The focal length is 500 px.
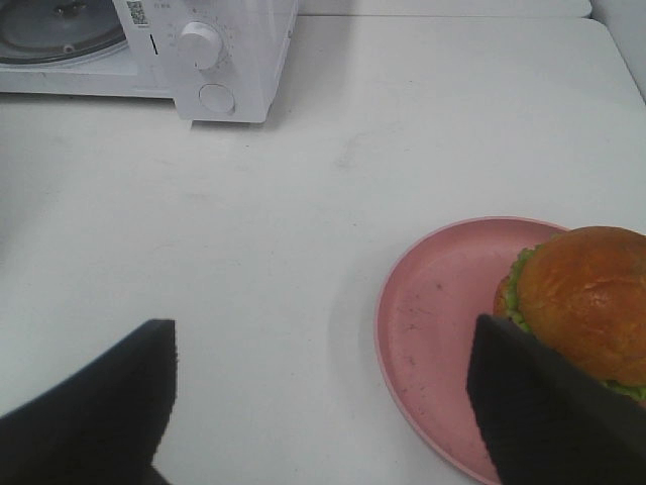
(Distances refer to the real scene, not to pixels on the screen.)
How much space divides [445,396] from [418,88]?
0.359 meters

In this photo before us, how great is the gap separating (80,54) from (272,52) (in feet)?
0.696

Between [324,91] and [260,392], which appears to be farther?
[324,91]

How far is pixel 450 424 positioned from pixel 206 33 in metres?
0.361

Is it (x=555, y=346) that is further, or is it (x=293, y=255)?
(x=293, y=255)

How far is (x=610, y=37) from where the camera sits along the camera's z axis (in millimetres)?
637

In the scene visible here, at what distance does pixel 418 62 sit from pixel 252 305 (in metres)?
0.374

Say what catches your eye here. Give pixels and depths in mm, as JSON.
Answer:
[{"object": "pink plate", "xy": [434, 314], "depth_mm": 386}]

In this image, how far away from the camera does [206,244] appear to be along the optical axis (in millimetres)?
445

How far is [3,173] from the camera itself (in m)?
0.512

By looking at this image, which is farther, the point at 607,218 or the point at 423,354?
the point at 607,218

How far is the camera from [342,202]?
0.469m

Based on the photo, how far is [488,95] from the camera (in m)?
0.567

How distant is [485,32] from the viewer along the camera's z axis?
648mm

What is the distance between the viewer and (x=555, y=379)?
88 mm

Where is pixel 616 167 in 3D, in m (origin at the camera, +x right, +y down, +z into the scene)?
(0.281, -0.053, 0.488)

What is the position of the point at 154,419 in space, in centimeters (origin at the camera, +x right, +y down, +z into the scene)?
(-3.5, 4.1, 10.5)

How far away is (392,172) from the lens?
0.493 meters
